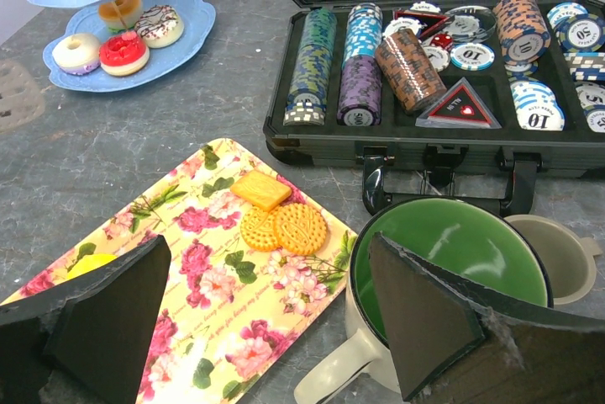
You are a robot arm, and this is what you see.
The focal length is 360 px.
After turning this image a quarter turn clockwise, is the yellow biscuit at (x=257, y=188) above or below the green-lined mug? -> above
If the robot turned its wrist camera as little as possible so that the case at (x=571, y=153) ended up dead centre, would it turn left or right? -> right
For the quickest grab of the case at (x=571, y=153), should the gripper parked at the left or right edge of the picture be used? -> right
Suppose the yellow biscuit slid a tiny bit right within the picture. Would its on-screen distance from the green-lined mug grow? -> no
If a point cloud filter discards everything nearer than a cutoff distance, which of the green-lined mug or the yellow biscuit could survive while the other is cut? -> the yellow biscuit
